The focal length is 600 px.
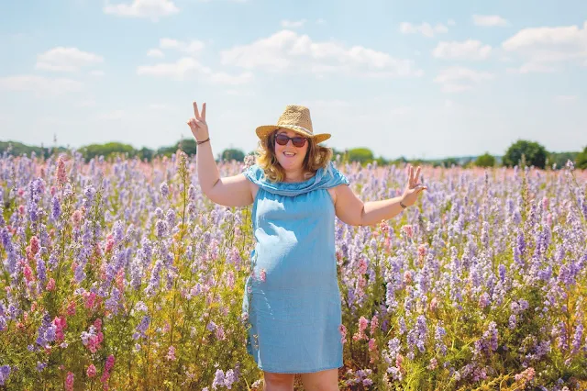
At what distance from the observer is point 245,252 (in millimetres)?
3348

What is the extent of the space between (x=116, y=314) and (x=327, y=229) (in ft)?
3.80

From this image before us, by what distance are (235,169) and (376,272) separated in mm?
6399

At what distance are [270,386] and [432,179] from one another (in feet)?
27.5

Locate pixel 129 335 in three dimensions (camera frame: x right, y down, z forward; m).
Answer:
(-0.80, 0.68, 2.95)

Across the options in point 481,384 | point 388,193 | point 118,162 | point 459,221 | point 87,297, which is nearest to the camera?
point 87,297

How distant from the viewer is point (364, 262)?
3.64 metres

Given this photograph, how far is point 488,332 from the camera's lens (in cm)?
356

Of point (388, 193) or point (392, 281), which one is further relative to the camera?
point (388, 193)

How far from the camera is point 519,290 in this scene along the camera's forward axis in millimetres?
3826

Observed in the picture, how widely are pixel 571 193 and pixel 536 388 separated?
1852 mm

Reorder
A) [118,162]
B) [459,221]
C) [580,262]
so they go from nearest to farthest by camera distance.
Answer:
[580,262] < [459,221] < [118,162]

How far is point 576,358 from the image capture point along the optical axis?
392cm

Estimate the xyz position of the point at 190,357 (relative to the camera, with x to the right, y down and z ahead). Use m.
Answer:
(-0.53, 0.82, 3.07)

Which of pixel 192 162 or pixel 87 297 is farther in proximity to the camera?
pixel 192 162

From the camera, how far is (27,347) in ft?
9.55

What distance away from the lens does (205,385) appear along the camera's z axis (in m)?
3.10

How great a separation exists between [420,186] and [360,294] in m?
0.84

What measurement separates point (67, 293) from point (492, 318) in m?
2.44

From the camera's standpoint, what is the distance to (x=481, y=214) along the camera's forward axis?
19.1ft

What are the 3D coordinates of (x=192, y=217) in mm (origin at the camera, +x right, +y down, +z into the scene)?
(-591, 126, 3518)

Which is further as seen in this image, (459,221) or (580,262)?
(459,221)

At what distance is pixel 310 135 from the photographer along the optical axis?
313 centimetres
